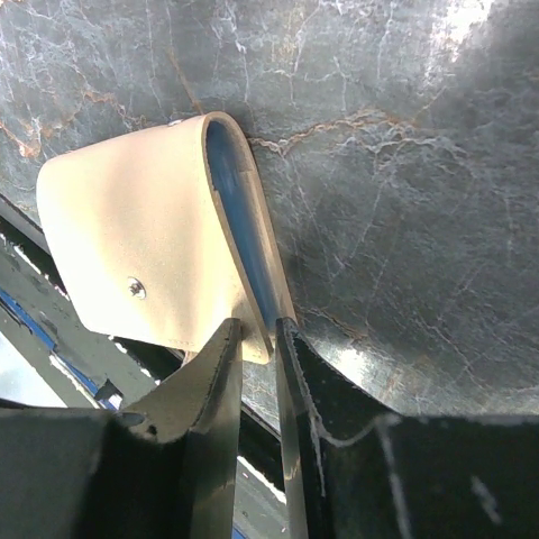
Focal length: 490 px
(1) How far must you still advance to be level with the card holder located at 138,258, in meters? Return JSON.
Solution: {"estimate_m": 0.026}
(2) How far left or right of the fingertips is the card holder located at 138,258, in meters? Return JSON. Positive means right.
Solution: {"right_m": -0.041}
